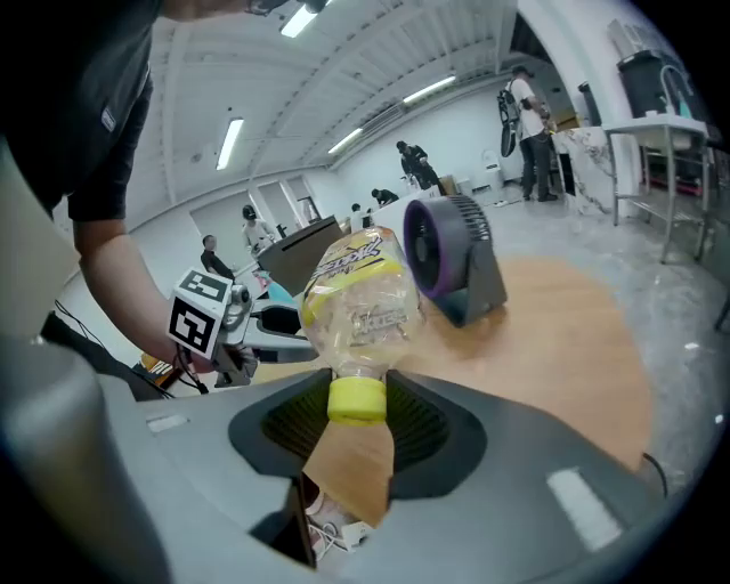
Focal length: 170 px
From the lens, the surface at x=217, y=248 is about 9.6 ft away.
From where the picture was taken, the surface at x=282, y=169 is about 12.6 ft away.
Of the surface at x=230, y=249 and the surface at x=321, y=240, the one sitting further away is the surface at x=230, y=249.
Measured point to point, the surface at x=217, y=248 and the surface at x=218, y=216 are 2.5 ft apart.
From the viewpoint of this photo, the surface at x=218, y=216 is 9.8 ft away.
